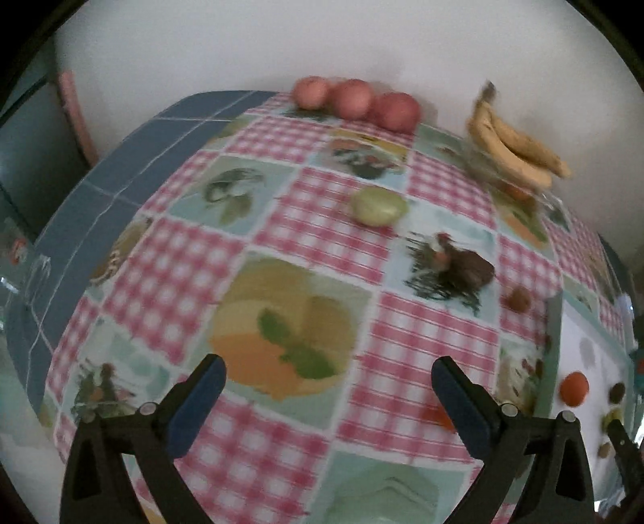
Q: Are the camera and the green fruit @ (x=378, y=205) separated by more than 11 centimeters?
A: Yes
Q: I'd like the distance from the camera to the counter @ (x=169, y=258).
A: Approximately 20.5 centimeters
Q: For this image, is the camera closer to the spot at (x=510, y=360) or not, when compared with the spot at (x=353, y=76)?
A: Yes
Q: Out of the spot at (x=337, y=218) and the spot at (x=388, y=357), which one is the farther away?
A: The spot at (x=337, y=218)
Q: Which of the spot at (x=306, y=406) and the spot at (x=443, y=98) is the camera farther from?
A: The spot at (x=443, y=98)
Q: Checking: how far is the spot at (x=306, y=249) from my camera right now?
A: Approximately 21.9 centimeters
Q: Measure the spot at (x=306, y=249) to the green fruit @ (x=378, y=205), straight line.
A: Approximately 7.5 centimeters
